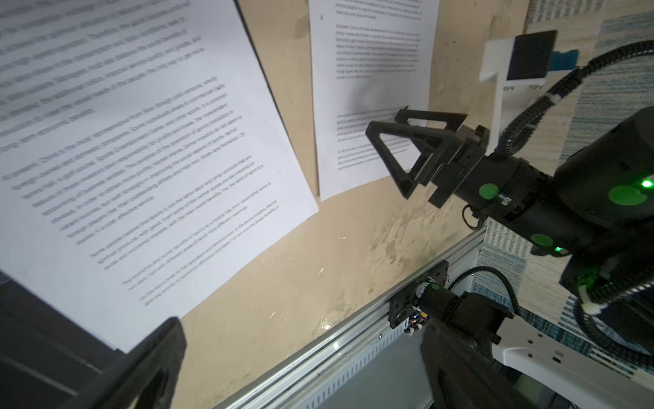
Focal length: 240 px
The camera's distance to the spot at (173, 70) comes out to 16.1 cm.
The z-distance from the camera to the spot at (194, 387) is 24.8 cm.
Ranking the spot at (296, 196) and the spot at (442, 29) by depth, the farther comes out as the spot at (442, 29).
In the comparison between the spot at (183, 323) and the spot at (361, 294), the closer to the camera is the spot at (183, 323).
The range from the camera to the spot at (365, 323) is 42.8 cm.
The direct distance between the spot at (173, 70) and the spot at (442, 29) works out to 34.5 cm.
